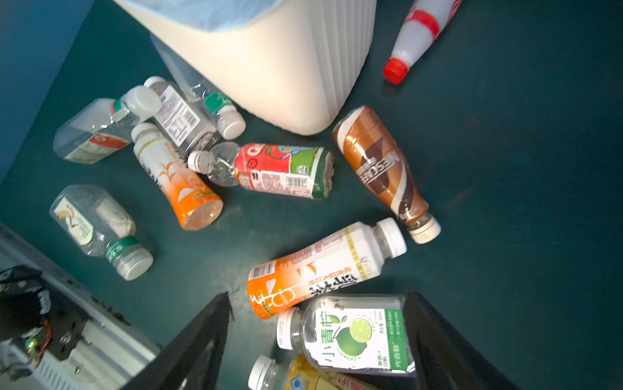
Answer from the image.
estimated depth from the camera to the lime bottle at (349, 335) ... 0.24 metres
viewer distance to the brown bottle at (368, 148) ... 0.25 metres
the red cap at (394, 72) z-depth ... 0.30 metres
